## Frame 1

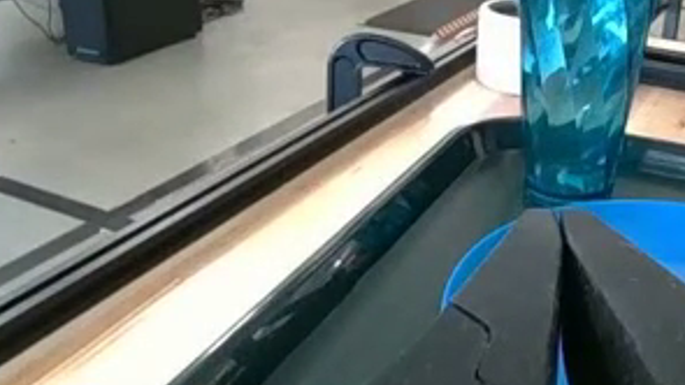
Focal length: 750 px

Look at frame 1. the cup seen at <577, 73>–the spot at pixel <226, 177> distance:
0.24 metres
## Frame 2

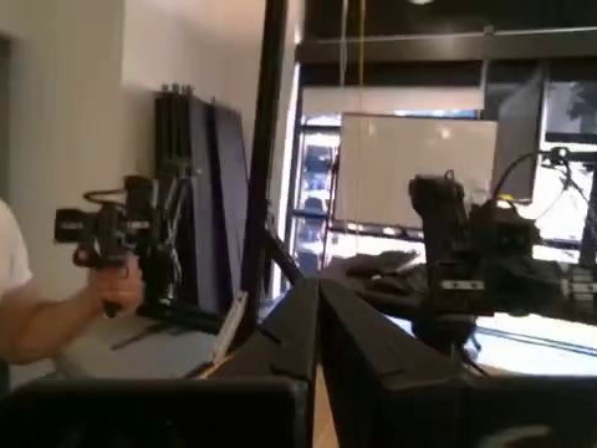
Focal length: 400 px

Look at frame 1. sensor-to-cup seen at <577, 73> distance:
0.45 metres
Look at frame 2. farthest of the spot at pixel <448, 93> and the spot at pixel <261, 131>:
the spot at pixel <448, 93>
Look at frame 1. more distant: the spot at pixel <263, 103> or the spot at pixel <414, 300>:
the spot at pixel <263, 103>
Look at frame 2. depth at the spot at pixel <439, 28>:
3.39 metres
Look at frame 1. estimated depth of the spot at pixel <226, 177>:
0.52 metres
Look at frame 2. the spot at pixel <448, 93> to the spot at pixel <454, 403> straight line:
3.69 metres
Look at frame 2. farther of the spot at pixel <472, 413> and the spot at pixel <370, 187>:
the spot at pixel <370, 187>
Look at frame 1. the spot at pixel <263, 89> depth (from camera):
3.38 metres
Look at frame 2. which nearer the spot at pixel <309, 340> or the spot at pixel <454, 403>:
the spot at pixel <454, 403>
